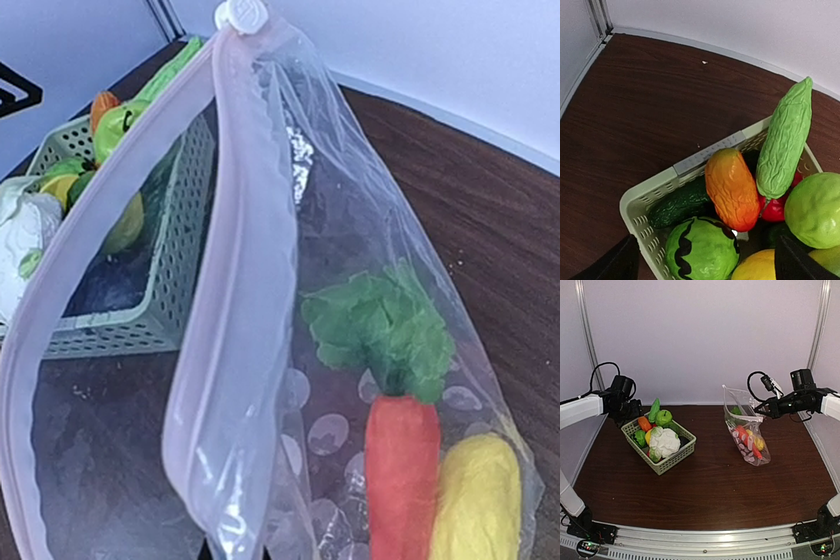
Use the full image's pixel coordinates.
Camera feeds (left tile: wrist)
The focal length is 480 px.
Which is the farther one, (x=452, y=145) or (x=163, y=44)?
(x=163, y=44)

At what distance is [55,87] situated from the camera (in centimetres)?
71.2

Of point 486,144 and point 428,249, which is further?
point 486,144

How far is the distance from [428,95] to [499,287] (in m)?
0.26

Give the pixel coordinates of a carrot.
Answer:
(403, 502)

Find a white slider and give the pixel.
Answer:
(241, 16)

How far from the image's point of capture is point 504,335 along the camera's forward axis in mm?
337

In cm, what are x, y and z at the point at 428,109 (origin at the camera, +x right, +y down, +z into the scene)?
(16.8, -19.1, 50.4)

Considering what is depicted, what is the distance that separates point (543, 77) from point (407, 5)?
0.15m

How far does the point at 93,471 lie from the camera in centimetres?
36.0

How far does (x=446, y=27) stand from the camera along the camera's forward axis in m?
0.41

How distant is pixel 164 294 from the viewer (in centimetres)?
37.0

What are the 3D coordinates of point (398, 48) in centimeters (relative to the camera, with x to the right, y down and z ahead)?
(13.4, -25.5, 48.3)

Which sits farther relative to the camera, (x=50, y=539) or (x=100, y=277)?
(x=100, y=277)

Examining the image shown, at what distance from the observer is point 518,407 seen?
30.5 cm

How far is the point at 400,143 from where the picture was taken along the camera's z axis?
0.47 meters

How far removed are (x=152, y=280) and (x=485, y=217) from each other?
28.6 centimetres

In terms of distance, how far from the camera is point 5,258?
1.089 feet

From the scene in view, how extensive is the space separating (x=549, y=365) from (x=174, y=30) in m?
0.80
